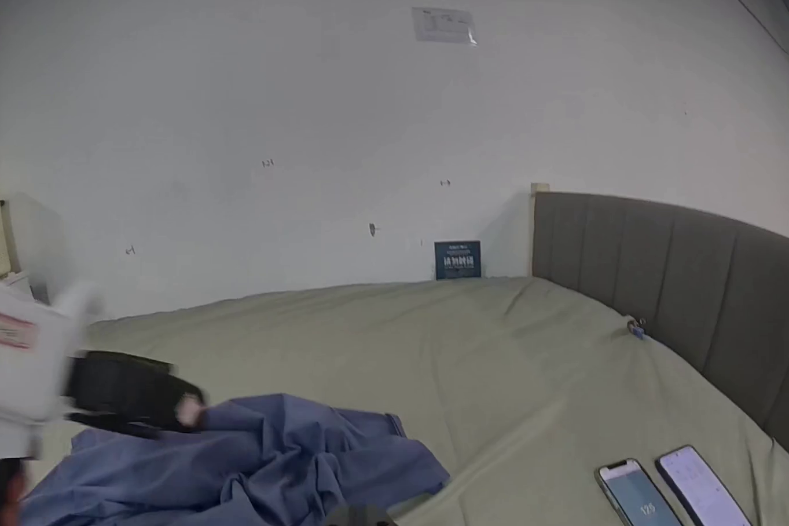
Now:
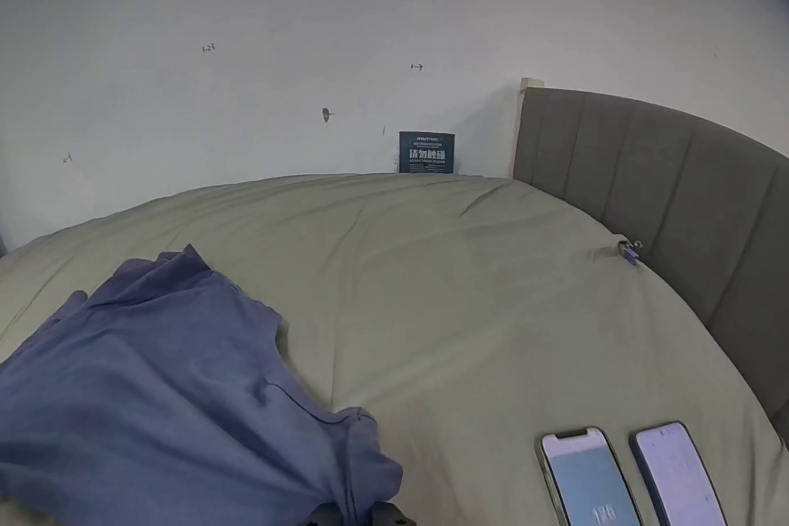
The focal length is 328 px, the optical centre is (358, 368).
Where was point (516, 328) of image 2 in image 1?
[566, 402]
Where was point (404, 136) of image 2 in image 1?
[438, 246]
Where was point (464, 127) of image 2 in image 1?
[487, 233]
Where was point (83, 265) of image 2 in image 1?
[166, 356]
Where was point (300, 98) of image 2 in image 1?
[349, 214]
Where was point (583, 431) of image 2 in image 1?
[623, 462]
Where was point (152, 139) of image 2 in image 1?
[215, 244]
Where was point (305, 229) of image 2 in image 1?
[386, 337]
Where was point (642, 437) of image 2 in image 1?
[663, 459]
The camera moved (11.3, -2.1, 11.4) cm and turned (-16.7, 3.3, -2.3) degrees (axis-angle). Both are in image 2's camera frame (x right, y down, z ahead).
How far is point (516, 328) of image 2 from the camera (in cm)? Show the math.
Match in image 1: (566, 402)
Lens distortion: too large to triangulate
Depth ≈ 31.3 cm
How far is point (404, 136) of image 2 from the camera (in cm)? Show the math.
Match in image 1: (438, 246)
Lens distortion: too large to triangulate
Depth ≈ 84.8 cm
